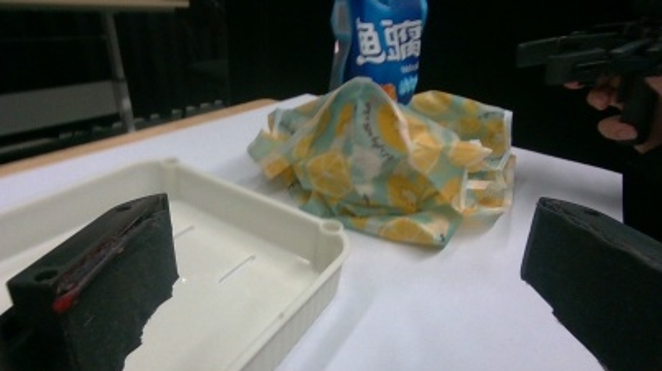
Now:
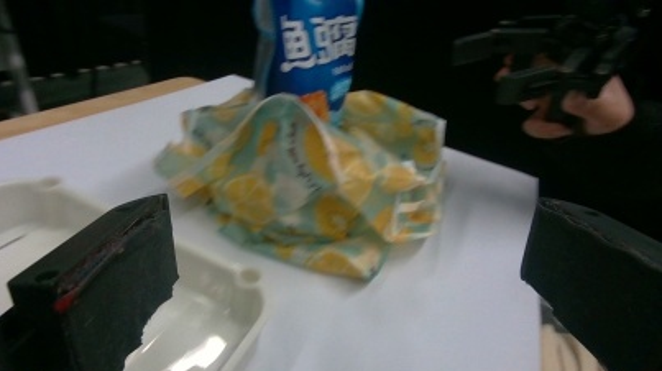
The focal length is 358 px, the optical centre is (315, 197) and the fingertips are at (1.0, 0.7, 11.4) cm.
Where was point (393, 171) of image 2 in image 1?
[459, 144]
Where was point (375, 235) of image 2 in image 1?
[444, 208]
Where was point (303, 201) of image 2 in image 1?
[376, 170]
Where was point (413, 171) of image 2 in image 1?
[479, 145]
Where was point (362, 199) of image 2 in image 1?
[430, 167]
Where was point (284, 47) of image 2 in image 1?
[358, 44]
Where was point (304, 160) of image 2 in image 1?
[378, 133]
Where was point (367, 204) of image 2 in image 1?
[435, 172]
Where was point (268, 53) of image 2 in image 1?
[344, 51]
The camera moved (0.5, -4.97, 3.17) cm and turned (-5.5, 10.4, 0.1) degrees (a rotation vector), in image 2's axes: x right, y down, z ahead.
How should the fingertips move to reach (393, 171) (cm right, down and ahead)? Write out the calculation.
Same point in image 1: (459, 144)
Lens distortion: small
With the camera's turn undone = (459, 144) rotated by (5.5, -10.4, -0.1) degrees = (390, 112)
Shift in y = 112 - 171 = -59 px
Pixels from centre = 112 - 197 = -85 px
Depth = (focal length * move down - pixels from centre * move ahead) / shift = (358 * (-4.97) - (-85) * 3.17) / (-59) = (-1779.26 - (-269.45)) / (-59) = -1509.81 / (-59) = 25.6 cm
Right of the camera = (x - centre x) * depth / focal length = (393 - 315) * 25.6 / 358 = 5.6 cm
Down from the camera = (y - centre y) * depth / focal length = (171 - 197) * 25.6 / 358 = -1.9 cm
Offset = (right, down, depth) - fingertips = (5.6, -1.9, 25.6) - (1.0, 0.7, 11.4) = (4.6, -2.6, 14.2) cm
Between the fingers? no
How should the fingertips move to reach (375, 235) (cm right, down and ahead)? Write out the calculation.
Same point in image 1: (444, 208)
Lens distortion: small
With the camera's turn undone = (444, 208) rotated by (5.5, -10.4, -0.1) degrees = (374, 174)
Shift in y = 174 - 235 = -61 px
Pixels from centre = 174 - 197 = -23 px
Depth = (focal length * move down - pixels from centre * move ahead) / shift = (358 * (-4.97) - (-23) * 3.17) / (-61) = (-1779.26 - (-72.91)) / (-61) = -1706.35 / (-61) = 28.0 cm
Right of the camera = (x - centre x) * depth / focal length = (375 - 315) * 28.0 / 358 = 4.7 cm
Down from the camera = (y - centre y) * depth / focal length = (235 - 197) * 28.0 / 358 = 3.0 cm
Offset = (right, down, depth) - fingertips = (4.7, 3.0, 28.0) - (1.0, 0.7, 11.4) = (3.7, 2.3, 16.6) cm
Between the fingers? no
